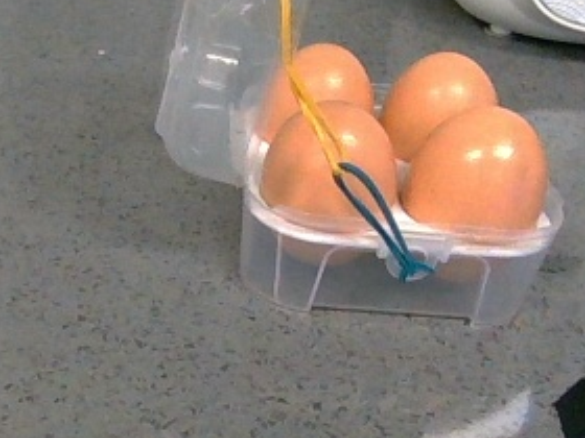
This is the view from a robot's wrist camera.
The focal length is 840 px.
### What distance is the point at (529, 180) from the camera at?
26.8 centimetres

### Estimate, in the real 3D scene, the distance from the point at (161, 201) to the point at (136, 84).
11.1 centimetres

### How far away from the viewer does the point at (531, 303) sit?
30.0 centimetres

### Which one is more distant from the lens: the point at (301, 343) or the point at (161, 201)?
the point at (161, 201)

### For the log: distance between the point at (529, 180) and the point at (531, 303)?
5.3 centimetres

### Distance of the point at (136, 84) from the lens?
40.8 centimetres

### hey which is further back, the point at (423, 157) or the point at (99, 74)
the point at (99, 74)

